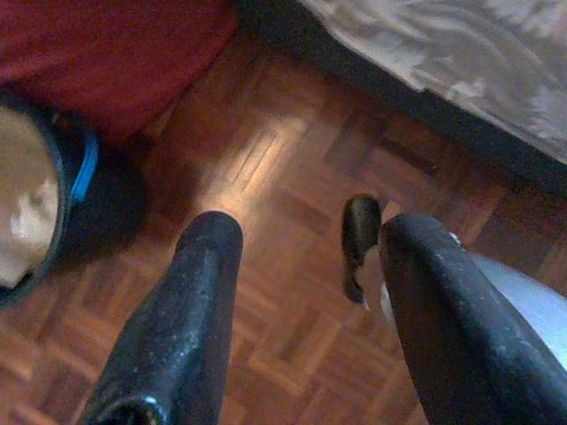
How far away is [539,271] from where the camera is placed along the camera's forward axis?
65.9 cm

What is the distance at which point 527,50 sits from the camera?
1.072 ft

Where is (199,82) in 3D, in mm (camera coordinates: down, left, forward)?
(-244, 154, 675)

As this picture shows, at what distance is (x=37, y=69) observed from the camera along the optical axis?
1.443ft

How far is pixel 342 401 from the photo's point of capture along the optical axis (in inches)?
27.13

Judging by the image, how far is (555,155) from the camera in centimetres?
45.4

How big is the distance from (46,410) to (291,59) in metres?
0.872

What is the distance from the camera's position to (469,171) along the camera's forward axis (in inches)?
25.77

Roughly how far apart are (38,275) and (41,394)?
50.3 centimetres

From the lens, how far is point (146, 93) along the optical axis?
23.61 inches

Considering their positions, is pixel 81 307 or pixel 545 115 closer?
pixel 545 115

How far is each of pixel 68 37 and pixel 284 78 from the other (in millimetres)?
352

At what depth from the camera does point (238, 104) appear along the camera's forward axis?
673mm

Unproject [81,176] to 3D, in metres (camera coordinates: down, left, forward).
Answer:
(-0.042, 0.240, 0.429)

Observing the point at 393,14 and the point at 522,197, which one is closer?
the point at 393,14

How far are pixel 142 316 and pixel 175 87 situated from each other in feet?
2.120

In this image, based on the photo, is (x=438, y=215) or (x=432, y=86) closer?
(x=432, y=86)

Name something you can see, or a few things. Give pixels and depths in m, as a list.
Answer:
- dark round container (34, 204): 0.580 m
